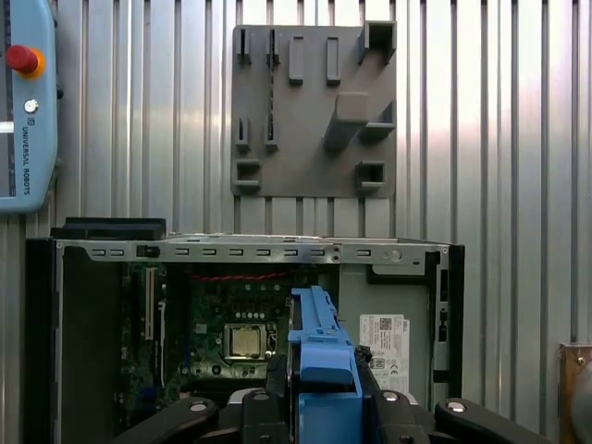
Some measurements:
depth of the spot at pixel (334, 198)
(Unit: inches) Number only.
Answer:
18.4
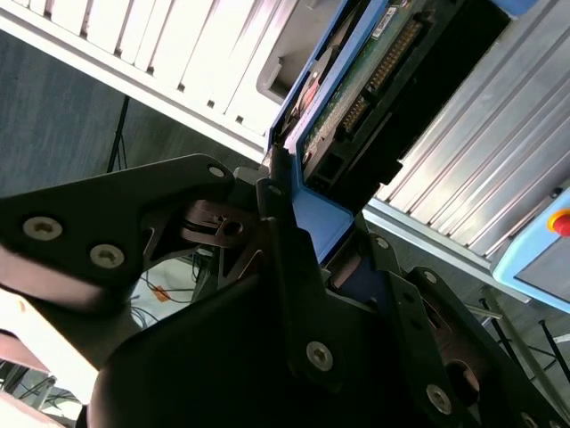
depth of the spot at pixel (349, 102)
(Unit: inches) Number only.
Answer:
4.7
